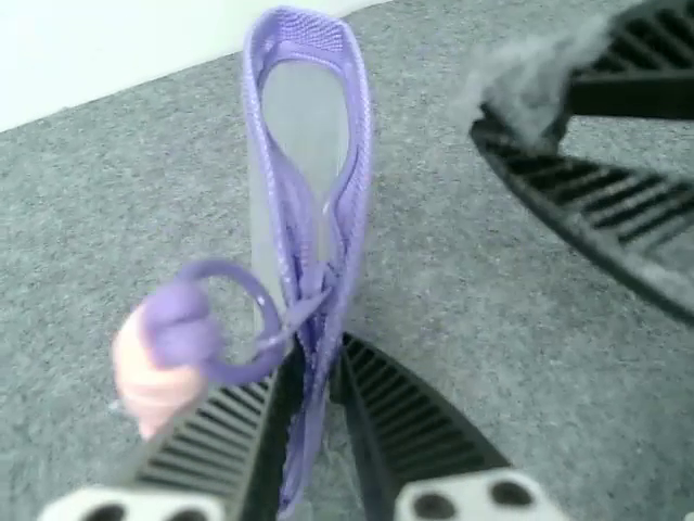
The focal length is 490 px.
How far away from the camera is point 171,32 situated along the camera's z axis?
17.26 inches

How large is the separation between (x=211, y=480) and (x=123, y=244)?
0.326 m

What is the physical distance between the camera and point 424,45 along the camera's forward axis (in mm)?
485

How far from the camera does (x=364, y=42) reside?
0.488 metres

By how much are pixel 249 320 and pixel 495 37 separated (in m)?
0.373

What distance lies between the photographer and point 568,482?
0.281 meters

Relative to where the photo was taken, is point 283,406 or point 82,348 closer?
point 283,406

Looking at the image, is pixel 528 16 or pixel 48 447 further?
pixel 528 16

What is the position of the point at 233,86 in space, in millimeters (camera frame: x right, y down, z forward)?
(-103, -162, 456)

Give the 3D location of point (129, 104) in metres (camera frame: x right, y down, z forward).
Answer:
(-0.195, -0.141, 0.444)

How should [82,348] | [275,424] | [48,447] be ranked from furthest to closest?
[82,348], [48,447], [275,424]

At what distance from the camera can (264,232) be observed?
1.219 feet

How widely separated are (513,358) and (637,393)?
0.249ft

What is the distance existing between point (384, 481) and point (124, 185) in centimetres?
38.1

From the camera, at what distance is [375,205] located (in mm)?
385

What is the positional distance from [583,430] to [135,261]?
1.051 feet

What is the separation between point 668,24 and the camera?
0.080 metres

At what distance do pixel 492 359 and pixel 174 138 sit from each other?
314 mm

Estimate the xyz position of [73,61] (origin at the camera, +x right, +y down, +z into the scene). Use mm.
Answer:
(-230, -169, 415)

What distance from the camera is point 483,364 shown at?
31.7 cm

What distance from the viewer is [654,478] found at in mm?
281

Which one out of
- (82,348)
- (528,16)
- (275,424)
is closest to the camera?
(275,424)

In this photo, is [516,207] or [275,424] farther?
[516,207]
